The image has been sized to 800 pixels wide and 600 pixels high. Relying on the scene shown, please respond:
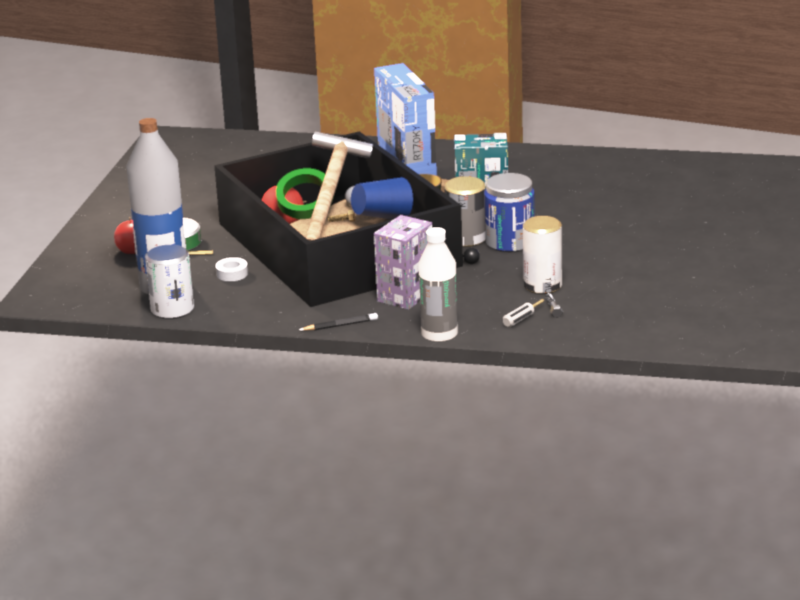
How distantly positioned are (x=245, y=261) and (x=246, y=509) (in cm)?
109.4

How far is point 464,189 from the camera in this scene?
3731mm

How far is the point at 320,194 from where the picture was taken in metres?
3.72

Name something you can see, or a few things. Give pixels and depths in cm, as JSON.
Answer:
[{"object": "can", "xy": [470, 207], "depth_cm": 373.5}]

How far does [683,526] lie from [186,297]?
4.813 feet

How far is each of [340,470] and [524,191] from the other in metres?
1.29

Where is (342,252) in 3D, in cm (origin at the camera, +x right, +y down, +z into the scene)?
(-9.9, -8.1, 357.2)

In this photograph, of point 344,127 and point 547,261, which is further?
point 344,127

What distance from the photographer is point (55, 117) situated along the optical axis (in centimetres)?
681.7

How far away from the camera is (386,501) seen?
4.67 metres

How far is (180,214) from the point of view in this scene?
3.61 m

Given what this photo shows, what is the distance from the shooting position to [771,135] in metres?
6.44

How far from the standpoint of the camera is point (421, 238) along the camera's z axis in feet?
11.63

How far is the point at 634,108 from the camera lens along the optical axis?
662.3 centimetres

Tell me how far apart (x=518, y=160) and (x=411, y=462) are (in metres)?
0.98

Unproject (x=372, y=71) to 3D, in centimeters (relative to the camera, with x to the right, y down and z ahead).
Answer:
(-7.5, -62.7, 571.7)

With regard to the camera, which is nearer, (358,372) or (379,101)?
(379,101)

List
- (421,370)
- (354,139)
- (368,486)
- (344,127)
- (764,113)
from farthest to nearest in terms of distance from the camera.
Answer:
(764,113)
(344,127)
(421,370)
(368,486)
(354,139)
